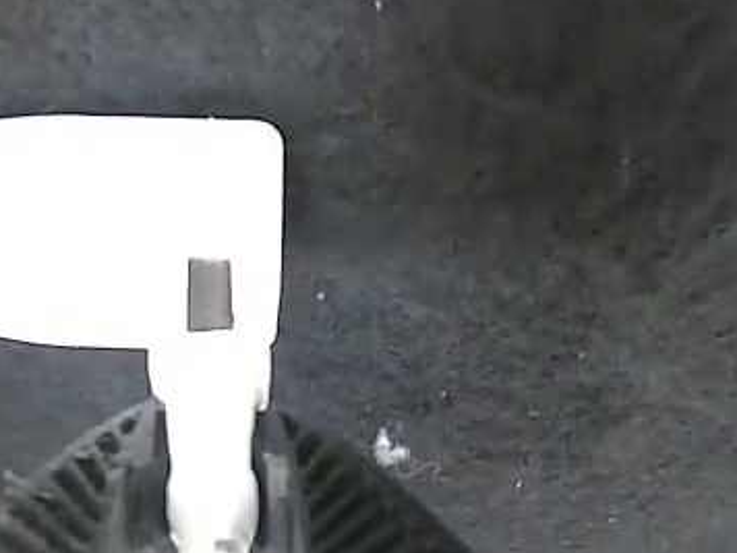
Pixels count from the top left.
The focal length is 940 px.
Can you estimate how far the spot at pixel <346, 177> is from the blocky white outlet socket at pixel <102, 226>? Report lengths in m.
0.037 metres
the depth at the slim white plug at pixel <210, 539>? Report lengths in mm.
120 millimetres
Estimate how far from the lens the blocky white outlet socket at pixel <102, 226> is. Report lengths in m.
0.124 metres
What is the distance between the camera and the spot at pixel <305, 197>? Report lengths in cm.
14.3 centimetres
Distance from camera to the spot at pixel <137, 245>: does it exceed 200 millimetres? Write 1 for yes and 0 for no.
0
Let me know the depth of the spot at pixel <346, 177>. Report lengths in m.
0.140 metres
